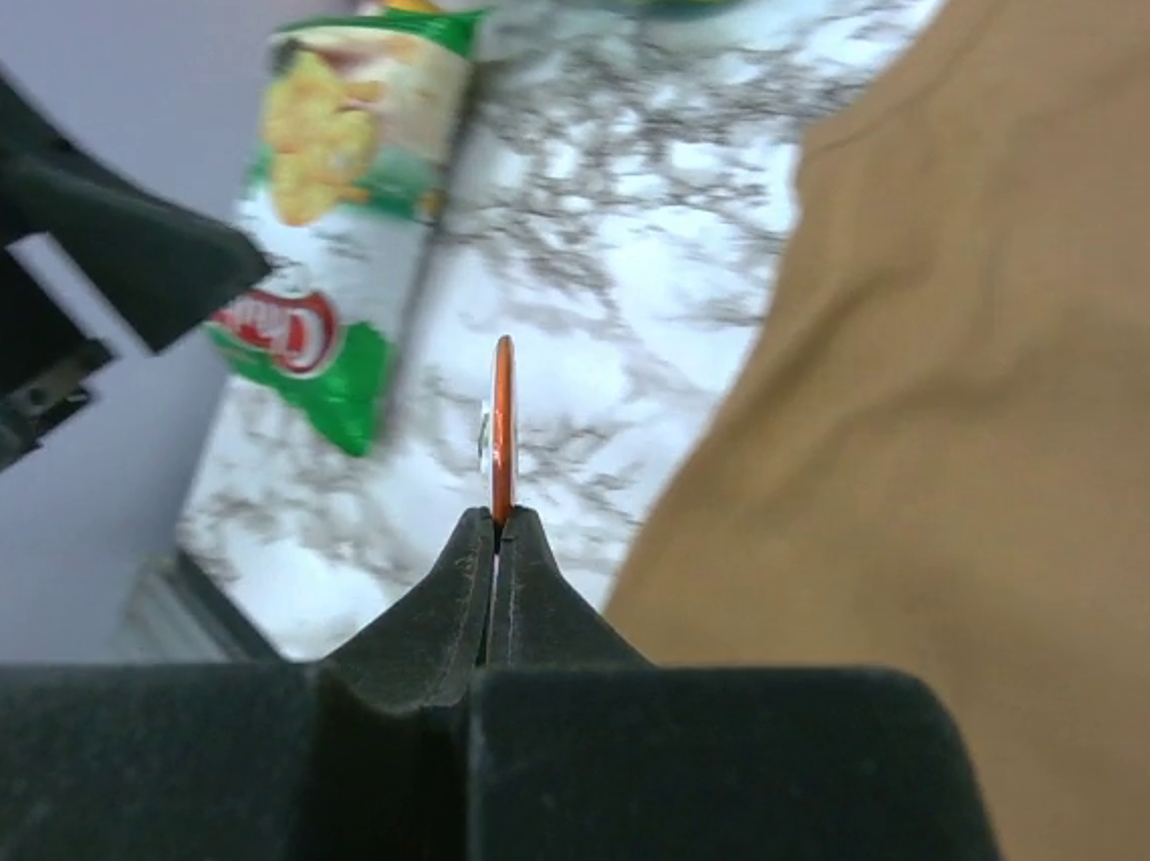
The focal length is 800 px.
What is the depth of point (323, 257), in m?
0.463
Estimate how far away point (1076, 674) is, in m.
0.247
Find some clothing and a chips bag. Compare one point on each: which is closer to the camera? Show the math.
Clothing: pixel (927, 490), depth ≈ 28.5 cm
Chips bag: pixel (339, 204), depth ≈ 45.5 cm
Comparison: 28.5 < 45.5
Closer to the camera: clothing
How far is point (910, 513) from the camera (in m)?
0.287
